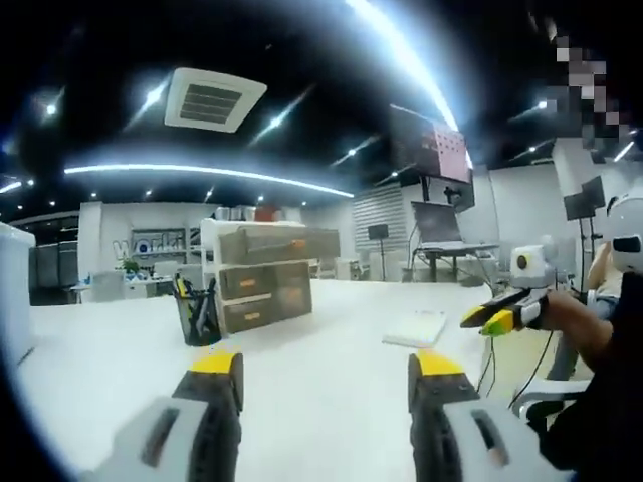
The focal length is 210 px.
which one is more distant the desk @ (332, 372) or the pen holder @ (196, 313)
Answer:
pen holder
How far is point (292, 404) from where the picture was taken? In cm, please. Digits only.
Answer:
18
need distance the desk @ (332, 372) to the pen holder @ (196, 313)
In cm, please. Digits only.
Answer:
27
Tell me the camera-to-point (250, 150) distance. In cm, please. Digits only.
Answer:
313
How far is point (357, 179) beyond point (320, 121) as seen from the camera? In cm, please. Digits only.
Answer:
225
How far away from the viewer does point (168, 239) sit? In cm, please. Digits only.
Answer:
394
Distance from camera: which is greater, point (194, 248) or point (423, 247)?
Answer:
point (194, 248)
